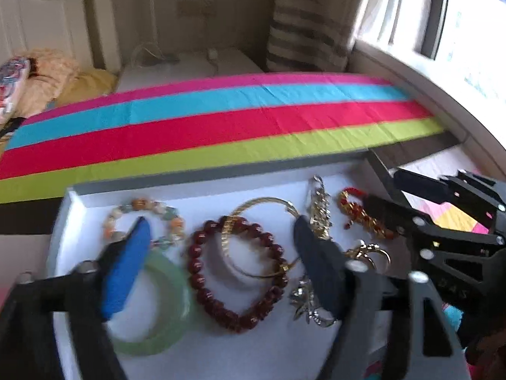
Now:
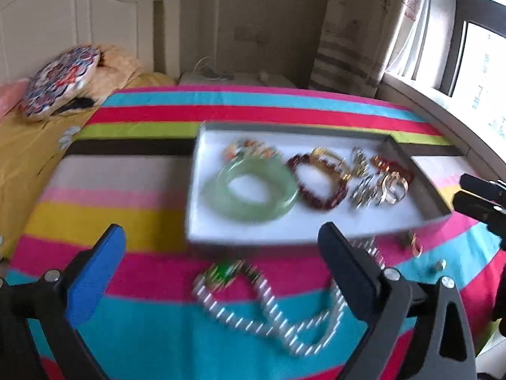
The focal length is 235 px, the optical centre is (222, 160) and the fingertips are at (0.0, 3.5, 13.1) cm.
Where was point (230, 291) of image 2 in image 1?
out of view
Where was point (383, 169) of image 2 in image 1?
[355, 215]
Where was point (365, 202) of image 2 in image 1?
[311, 309]
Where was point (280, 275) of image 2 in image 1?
out of view
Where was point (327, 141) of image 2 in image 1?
[267, 179]
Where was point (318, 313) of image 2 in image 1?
out of view
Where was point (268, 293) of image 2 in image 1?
out of view
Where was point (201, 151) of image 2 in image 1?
[67, 235]
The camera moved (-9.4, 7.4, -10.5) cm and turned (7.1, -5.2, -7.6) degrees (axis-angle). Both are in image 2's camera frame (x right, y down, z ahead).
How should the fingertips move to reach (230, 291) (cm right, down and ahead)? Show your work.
Same point in image 1: out of view, so can't triangulate
Depth by eye: about 15.0 cm
Right of the camera: about 0.6 cm
Down from the camera: about 9.4 cm
From the fingertips = (right, down, depth) - fingertips = (0.6, 9.4, 15.0) - (0.0, 3.5, 13.1) = (0.6, 5.9, 1.9) cm
Would closing now pinch that exact spot? no
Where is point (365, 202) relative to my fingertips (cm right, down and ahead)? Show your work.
Same point in image 1: (311, 309)
Lens distortion: too large to triangulate
Depth by eye: about 21.2 cm
Right of the camera: about 15.1 cm
Down from the camera: about 4.4 cm
From the fingertips = (right, down, depth) - fingertips = (15.1, 4.4, 21.2) - (0.0, 3.5, 13.1) = (15.1, 0.9, 8.1) cm
Would closing now pinch that exact spot? no
